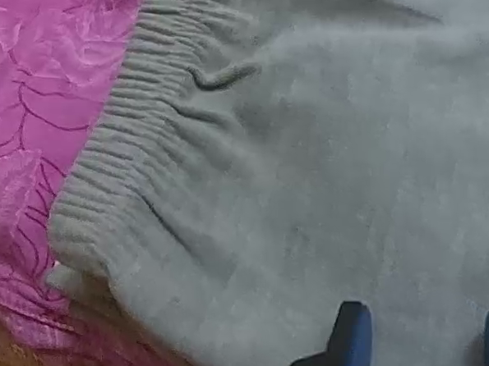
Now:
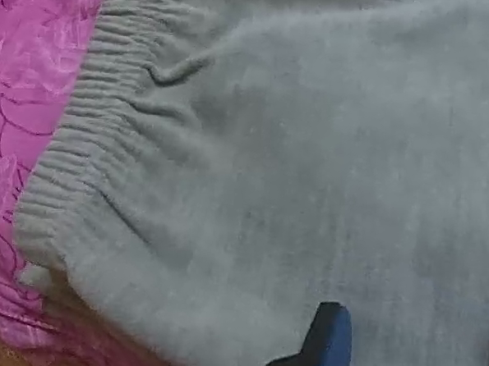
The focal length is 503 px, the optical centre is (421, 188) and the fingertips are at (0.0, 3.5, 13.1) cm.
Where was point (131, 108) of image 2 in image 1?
[175, 112]
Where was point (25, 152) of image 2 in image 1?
[51, 147]
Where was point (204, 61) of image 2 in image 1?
[249, 68]
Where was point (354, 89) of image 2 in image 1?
[400, 108]
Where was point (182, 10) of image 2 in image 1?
[228, 14]
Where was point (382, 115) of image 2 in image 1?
[428, 137]
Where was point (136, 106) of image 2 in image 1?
[180, 110]
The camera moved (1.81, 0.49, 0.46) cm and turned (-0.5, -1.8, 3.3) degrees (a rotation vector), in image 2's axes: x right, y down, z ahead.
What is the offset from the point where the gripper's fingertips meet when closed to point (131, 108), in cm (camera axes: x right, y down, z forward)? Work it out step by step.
Match in image 1: (175, 112)
Lens distortion: too large to triangulate
Depth ≈ 13.5 cm
Right of the camera ≈ -8.9 cm
Down from the camera ≈ -2.4 cm
Offset = (right, down, depth) − fingertips = (-8.9, -2.4, 13.5) − (0.0, 3.5, 13.1) = (-8.9, -5.9, 0.4) cm
Between the fingers? no
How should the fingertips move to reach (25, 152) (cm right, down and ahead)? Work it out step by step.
Match in image 1: (51, 147)
Lens distortion: too large to triangulate
Depth ≈ 14.8 cm
Right of the camera ≈ -15.1 cm
Down from the camera ≈ -1.4 cm
Offset = (right, down, depth) − fingertips = (-15.1, -1.4, 14.8) − (0.0, 3.5, 13.1) = (-15.1, -4.9, 1.7) cm
Between the fingers? no
